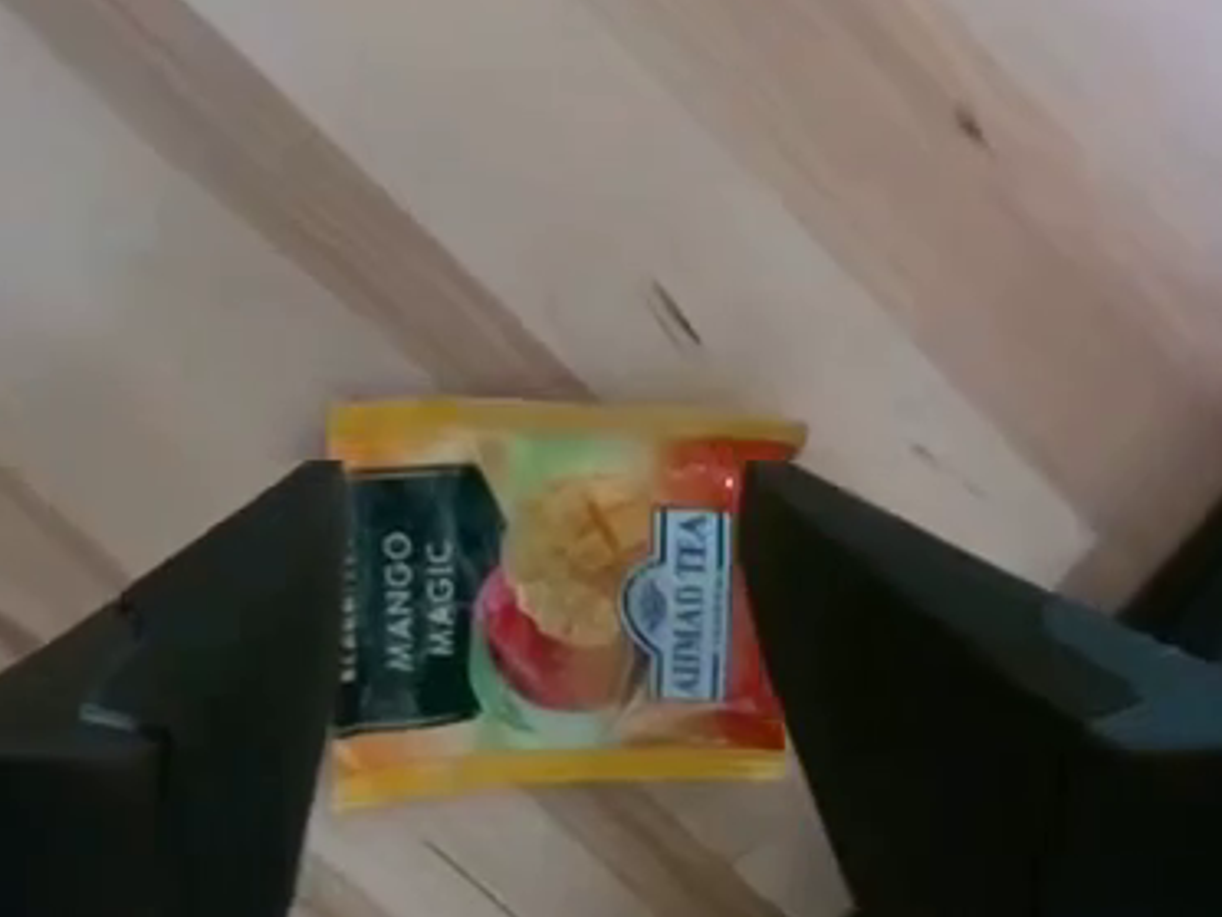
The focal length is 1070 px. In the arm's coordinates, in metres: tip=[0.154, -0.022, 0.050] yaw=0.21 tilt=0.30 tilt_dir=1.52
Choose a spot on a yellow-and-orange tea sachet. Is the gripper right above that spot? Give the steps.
Yellow-and-orange tea sachet: at (563, 596)
Spot straight below the gripper: (504, 428)
Offset right in the image ~ 0.009 m
Offset up in the image ~ -0.026 m
Image right, in the arm's axes = (cos(yaw), sin(yaw)) = (cos(0.21), sin(0.21)) = (0.978, 0.208)
Image up, in the arm's axes = (-sin(yaw), cos(yaw)) = (-0.208, 0.978)
Move = offset right * image right + offset up * image up = 0.009 * (0.978, 0.208) + (-0.026) * (-0.208, 0.978) = (0.014, -0.024) m
Goal = tip + move = (0.154, -0.022) + (0.014, -0.024) = (0.168, -0.046) m
Length of the move = sqrt(0.014**2 + (-0.024)**2) = 0.028 m
Lined up (within 0.02 m)? 0.028 >= 0.02, so no
